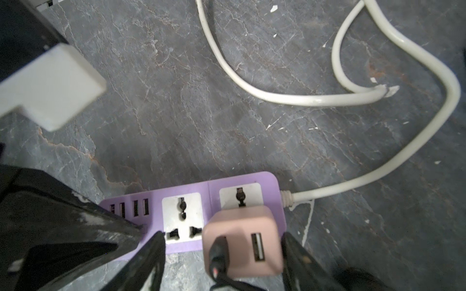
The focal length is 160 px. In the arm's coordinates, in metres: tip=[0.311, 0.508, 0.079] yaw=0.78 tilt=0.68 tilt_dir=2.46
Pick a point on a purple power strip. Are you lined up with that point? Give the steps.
Purple power strip: pixel (209, 188)
Where the gripper would land if it went straight down: (225, 238)
Gap right in the picture ≈ -0.017 m
Gap up in the picture ≈ 0.025 m
Picture right, in the arm's axes = (cos(yaw), sin(yaw)) = (cos(0.78), sin(0.78)) = (0.711, 0.703)
Picture up, in the arm's axes = (-sin(yaw), cos(yaw)) = (-0.703, 0.711)
Move = gap right · picture right + gap up · picture up = -0.017 · (0.711, 0.703) + 0.025 · (-0.703, 0.711) = (-0.030, 0.006) m
Target = tip + move = (0.311, 0.508) + (-0.030, 0.006) = (0.281, 0.514) m
Length of the move = √((-0.030)² + 0.006²) = 0.031 m
Lined up (within 0.02 m)? 0.031 ≥ 0.02, so no
